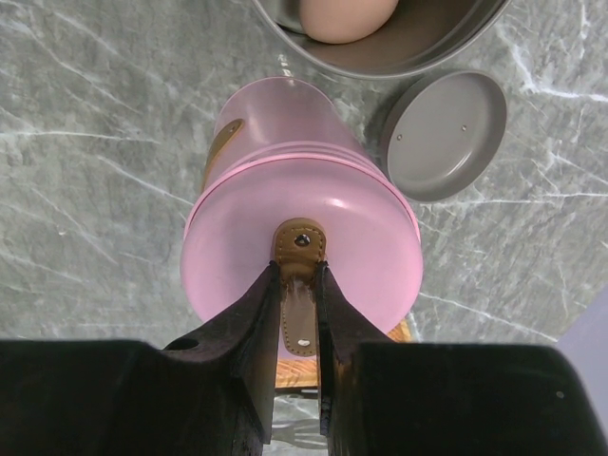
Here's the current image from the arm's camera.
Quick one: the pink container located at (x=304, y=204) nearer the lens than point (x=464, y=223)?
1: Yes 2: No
1
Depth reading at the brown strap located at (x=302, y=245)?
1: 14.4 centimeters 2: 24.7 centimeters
1
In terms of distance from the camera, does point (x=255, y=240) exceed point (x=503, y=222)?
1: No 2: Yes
1
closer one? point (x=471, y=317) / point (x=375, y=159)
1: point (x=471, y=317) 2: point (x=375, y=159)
2
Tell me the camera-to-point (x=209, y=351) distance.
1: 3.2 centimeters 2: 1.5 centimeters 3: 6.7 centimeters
3
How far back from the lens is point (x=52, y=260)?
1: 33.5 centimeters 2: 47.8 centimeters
1
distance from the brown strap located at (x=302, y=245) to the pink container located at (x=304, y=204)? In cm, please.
1.6 centimeters.
